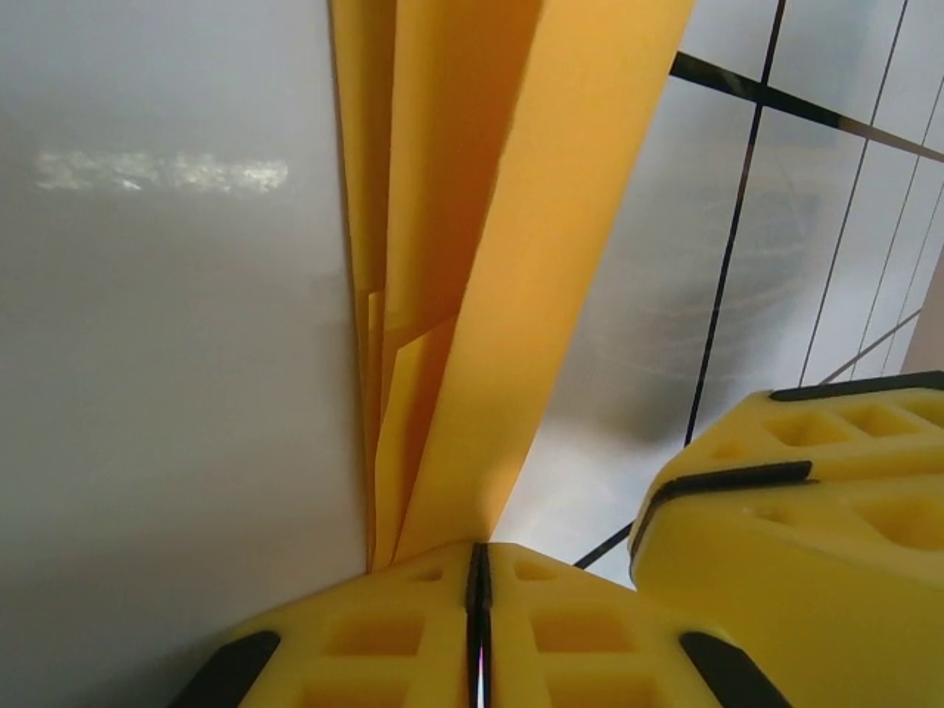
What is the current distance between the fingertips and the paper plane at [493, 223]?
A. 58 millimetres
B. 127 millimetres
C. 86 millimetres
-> A
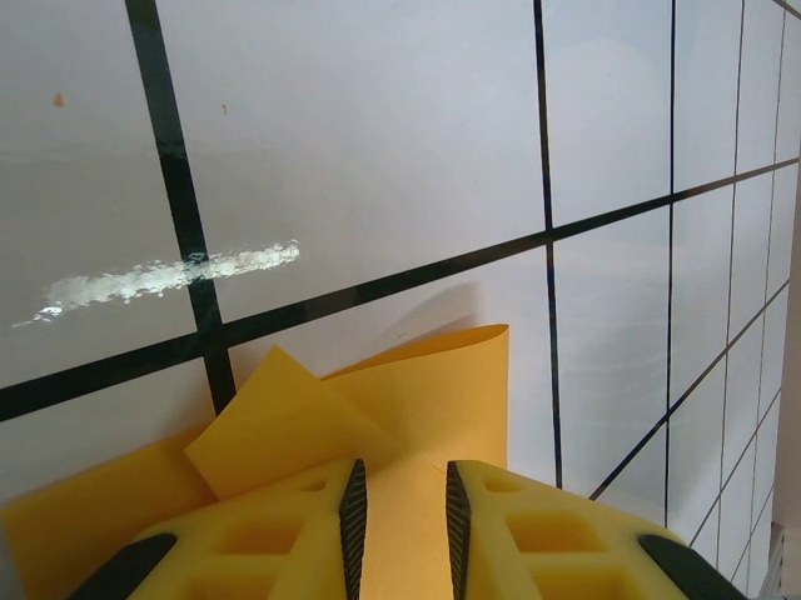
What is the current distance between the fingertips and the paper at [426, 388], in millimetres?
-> 22 millimetres
